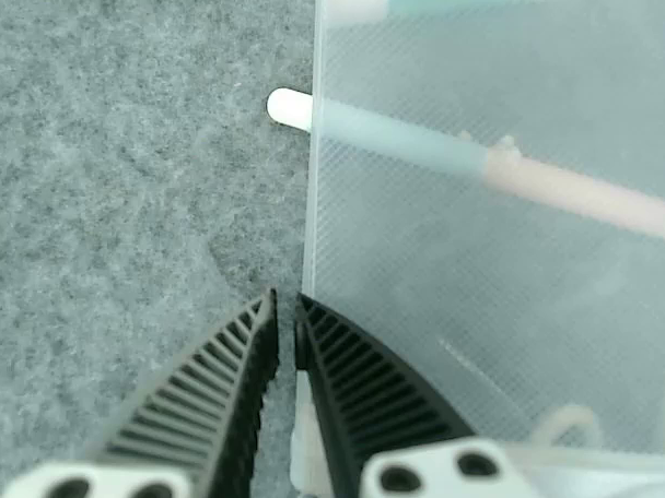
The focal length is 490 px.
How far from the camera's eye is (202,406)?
91mm

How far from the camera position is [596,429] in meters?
0.148

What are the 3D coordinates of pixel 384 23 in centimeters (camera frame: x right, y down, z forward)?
(1.8, -7.8, 17.1)

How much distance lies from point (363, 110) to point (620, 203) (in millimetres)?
85

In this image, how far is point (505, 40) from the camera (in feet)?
0.534

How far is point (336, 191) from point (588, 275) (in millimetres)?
83

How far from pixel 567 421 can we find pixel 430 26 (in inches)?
5.25

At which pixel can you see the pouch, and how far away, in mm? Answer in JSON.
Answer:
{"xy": [494, 261], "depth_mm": 155}

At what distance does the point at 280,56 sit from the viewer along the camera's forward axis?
180 mm

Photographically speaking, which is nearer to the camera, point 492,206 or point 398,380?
point 398,380

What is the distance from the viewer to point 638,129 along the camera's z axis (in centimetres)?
15.0

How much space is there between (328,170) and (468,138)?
0.152ft

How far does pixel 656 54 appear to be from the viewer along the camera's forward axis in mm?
151

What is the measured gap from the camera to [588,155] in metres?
0.152

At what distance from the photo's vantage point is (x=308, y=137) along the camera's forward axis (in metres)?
0.174

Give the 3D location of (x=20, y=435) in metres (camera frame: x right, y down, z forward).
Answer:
(-0.104, 0.062, 0.164)

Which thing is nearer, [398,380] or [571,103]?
[398,380]

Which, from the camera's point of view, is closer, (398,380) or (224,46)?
(398,380)
